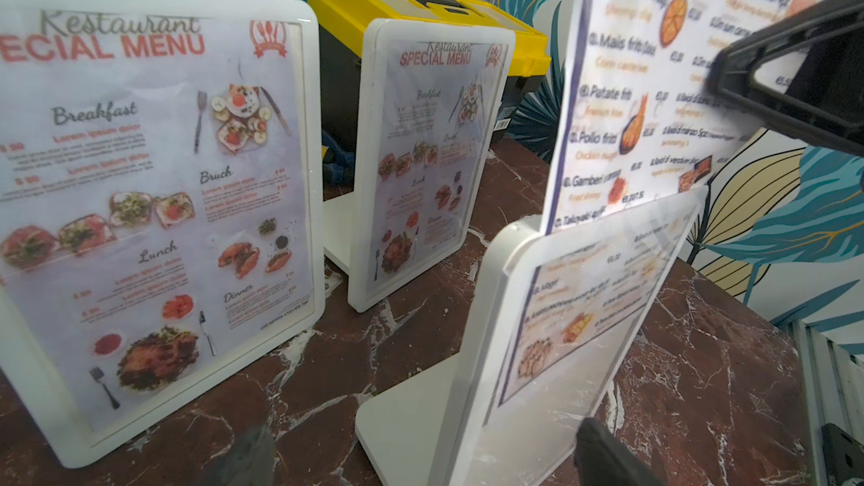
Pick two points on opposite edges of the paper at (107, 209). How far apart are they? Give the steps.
Actual size ≈ 19.7 cm
Edges: (98, 13), (118, 420)
Size in the image = sqrt((118 - 98)^2 + (420 - 13)^2) = 407 px
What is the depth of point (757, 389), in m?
0.432
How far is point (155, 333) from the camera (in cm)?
20.6
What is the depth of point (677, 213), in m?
0.180
